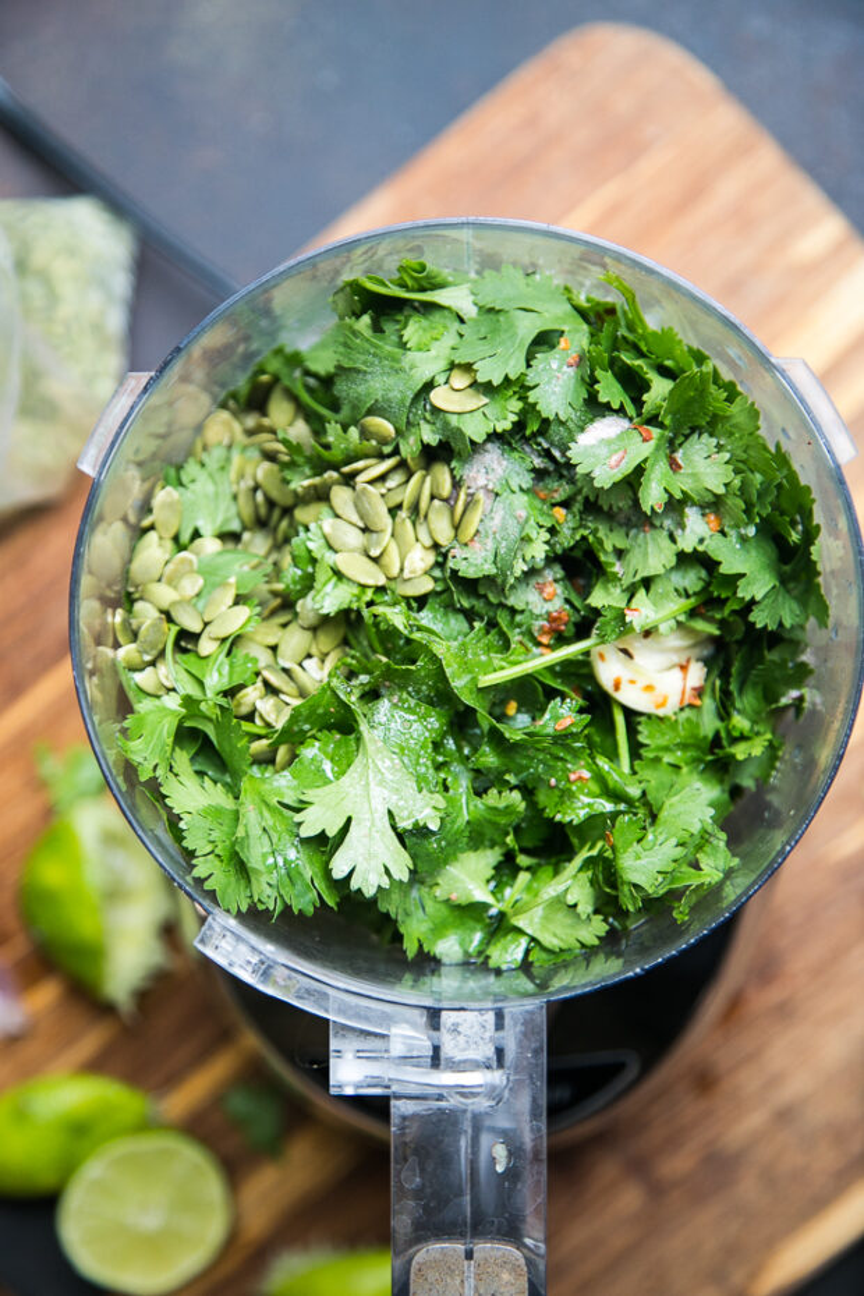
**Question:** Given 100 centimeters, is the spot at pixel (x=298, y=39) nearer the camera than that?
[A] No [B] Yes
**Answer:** [B]

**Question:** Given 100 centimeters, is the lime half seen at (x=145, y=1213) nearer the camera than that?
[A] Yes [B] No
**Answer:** [A]

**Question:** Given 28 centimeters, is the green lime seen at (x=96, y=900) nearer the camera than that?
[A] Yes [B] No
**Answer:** [B]

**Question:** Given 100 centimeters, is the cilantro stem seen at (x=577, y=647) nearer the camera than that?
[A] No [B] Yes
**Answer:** [B]

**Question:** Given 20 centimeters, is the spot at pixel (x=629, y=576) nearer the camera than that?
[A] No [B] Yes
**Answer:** [A]

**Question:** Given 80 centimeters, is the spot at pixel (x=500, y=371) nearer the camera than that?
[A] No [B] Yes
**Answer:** [B]

